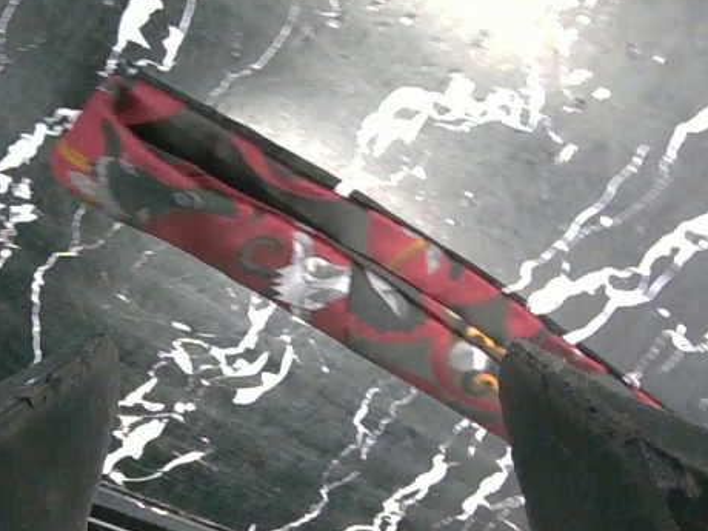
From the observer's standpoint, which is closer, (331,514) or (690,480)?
(690,480)

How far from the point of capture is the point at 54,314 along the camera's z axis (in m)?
0.246

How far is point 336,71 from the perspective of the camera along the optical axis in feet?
0.726

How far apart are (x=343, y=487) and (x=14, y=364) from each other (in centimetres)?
16.0

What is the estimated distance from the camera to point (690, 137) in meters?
0.259

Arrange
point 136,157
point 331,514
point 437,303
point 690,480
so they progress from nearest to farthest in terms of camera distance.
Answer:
point 690,480 < point 136,157 < point 437,303 < point 331,514

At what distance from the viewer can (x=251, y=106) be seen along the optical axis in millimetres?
222

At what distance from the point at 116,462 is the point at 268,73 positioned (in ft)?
0.599

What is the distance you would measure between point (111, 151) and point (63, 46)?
37 mm

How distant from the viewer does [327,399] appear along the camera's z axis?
0.953 feet

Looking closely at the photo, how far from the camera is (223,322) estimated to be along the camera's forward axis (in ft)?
0.858

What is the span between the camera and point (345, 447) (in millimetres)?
306

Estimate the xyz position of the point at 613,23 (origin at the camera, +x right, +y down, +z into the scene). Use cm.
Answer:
(8.8, -8.2, 23.1)

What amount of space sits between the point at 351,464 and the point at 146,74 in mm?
197

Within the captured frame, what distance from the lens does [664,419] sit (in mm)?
98

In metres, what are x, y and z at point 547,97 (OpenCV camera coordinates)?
(0.068, -0.059, 0.240)

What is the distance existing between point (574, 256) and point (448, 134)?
8.0 cm

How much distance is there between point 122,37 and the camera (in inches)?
8.01

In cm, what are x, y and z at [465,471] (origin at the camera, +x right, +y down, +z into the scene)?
(5.4, 10.1, 33.0)

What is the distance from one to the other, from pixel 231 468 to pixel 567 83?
0.214 metres

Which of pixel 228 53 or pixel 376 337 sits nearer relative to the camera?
pixel 228 53

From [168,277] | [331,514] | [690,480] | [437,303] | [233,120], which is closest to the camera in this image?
[690,480]

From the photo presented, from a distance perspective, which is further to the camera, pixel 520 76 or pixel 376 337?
pixel 376 337
